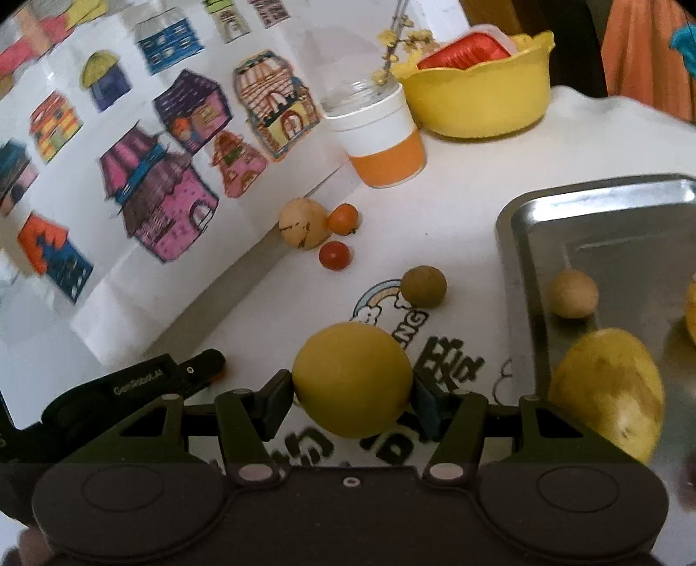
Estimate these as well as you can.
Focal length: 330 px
In a mirrored, selfie-style preview of this shot, which way from the tan round fruit at column 572, row 293 is the orange-and-white cup: right or left? Return JSON.
=> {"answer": "right"}
Where should a robot be, right or left of the white board at column 131, row 174, to push it away from the side edge of the picture it's nearest? Return JSON.
=> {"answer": "left"}
With view-space z negative in front of the camera, would the large yellow-green fruit at column 609, row 392 or the tan round fruit at column 572, row 293 have a z of greater magnitude? Answer the tan round fruit at column 572, row 293 or the large yellow-green fruit at column 609, row 392. Return JSON.
=> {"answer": "the tan round fruit"}
If this photo were rotated 180 degrees, would the metal tray at column 509, row 244 end up left of centre? Return JSON.
=> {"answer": "yes"}
Scanning upward from the bottom edge of the image, which of the red tomato at column 334, row 256 or the round yellow fruit at column 351, row 370 do you hit first? Return JSON.
=> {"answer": "the round yellow fruit"}
Tapping the tan round fruit at column 572, row 293 on its right side as the camera sees it: will that move the tan round fruit at column 572, row 293 away from the orange-and-white cup? Return JSON.
=> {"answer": "no"}
